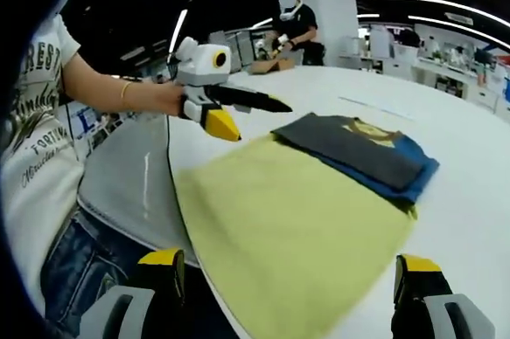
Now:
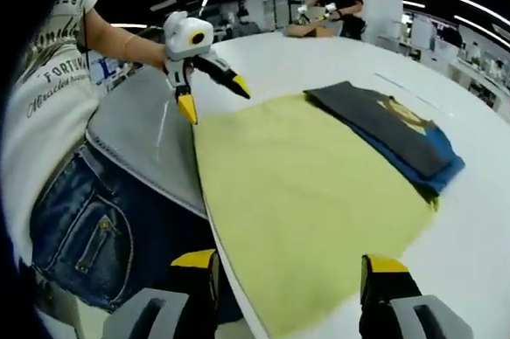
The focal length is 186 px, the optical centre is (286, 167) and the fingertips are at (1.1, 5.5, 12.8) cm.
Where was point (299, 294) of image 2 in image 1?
[294, 322]
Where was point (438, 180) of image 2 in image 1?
[413, 188]
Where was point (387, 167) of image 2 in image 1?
[360, 189]
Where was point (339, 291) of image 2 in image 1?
[333, 312]
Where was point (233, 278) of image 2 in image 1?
[232, 317]
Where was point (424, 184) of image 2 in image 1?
[399, 197]
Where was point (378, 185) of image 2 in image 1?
[352, 209]
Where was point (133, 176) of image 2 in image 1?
[126, 236]
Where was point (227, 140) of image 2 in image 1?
[207, 192]
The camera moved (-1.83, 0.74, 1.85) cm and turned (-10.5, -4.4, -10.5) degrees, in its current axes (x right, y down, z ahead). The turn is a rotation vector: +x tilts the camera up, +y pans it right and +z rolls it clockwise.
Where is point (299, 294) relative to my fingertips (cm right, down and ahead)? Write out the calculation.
In image 1: (294, 322)
Lens distortion: too large to triangulate
Estimated depth ~ 14.2 cm
Right of the camera ~ 1.1 cm
Down from the camera ~ 11.7 cm
Offset = (right, down, depth) - fingertips = (1.1, 11.7, 14.2) - (1.1, 5.5, 12.8) = (0.0, 6.2, 1.4) cm
Would closing now pinch that exact spot? no
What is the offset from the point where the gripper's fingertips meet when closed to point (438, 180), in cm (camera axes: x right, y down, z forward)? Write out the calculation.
In image 1: (413, 188)
Lens distortion: too large to triangulate
Estimated depth ~ 19.8 cm
Right of the camera ~ 21.5 cm
Down from the camera ~ 1.8 cm
Offset = (right, down, depth) - fingertips = (21.5, 1.8, 19.8) - (1.1, 5.5, 12.8) = (20.4, -3.7, 7.0) cm
Would closing now pinch that exact spot? no
